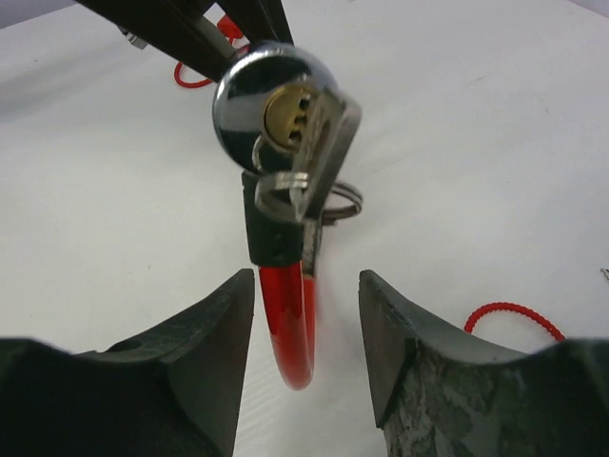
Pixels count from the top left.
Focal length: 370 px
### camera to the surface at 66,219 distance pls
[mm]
337 mm

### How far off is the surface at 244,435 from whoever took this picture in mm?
225 mm

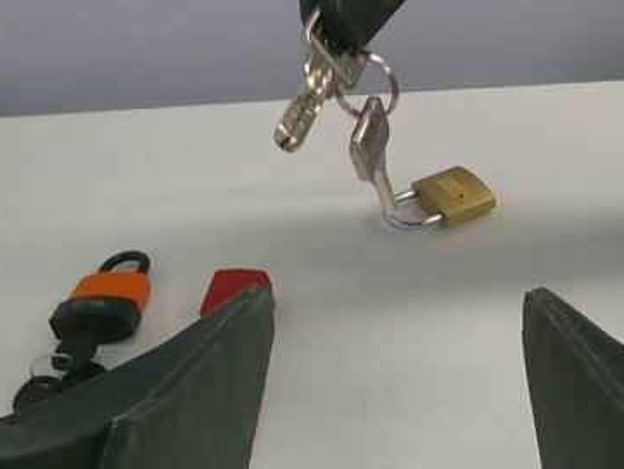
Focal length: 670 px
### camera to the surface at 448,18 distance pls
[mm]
611 mm

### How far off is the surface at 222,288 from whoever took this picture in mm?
399 mm

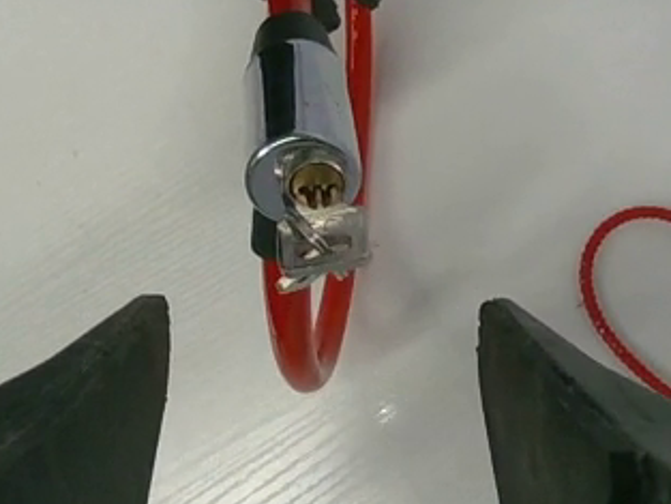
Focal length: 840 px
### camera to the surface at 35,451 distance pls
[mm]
84 mm

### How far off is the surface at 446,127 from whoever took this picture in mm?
383 mm

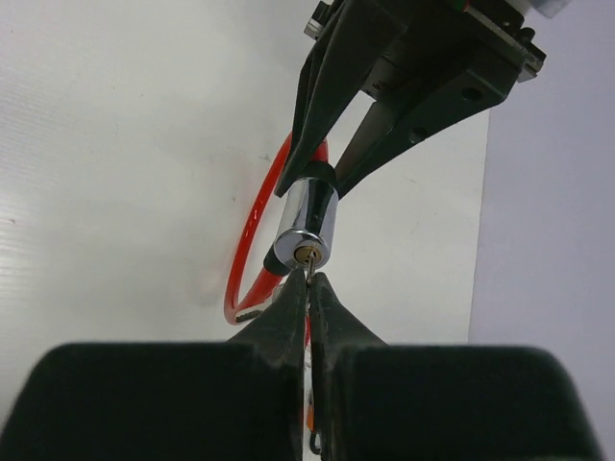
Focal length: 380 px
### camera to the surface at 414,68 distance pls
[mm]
168 mm

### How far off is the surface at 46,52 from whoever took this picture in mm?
290 mm

